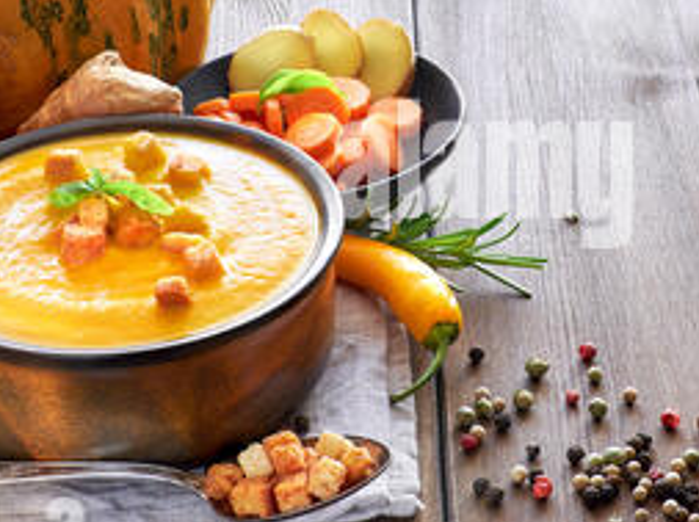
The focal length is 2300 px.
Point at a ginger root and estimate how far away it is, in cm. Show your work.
Pixel: (106, 95)
Edge pixels: (17, 131), (178, 89)
Size in the image = √((178 − 17)² + (131 − 89)²) = 166 px
Real size ≈ 6.1 cm
Distance from the camera = focal length × real size / size in the image = 2300 × 6.1 / 166 = 84.5 cm
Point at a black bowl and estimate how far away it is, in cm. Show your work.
Pixel: (432, 133)
Edge pixels: (178, 84), (454, 142)
Size in the image = √((454 − 178)² + (142 − 84)²) = 282 px
Real size ≈ 11.1 cm
Distance from the camera = focal length × real size / size in the image = 2300 × 11.1 / 282 = 90.5 cm
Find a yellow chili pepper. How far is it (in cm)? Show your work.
Pixel: (404, 296)
Edge pixels: (355, 236), (446, 349)
Size in the image = √((446 − 355)² + (349 − 236)²) = 145 px
Real size ≈ 5.2 cm
Distance from the camera = focal length × real size / size in the image = 2300 × 5.2 / 145 = 82.5 cm
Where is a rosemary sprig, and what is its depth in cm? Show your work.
Pixel: (457, 247)
Edge pixels: (360, 225), (542, 266)
Size in the image = √((542 − 360)² + (266 − 225)²) = 187 px
Real size ≈ 7.0 cm
Distance from the camera = focal length × real size / size in the image = 2300 × 7.0 / 187 = 86.1 cm
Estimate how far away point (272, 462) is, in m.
0.747
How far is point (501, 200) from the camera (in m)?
0.915
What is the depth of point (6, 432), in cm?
74.5
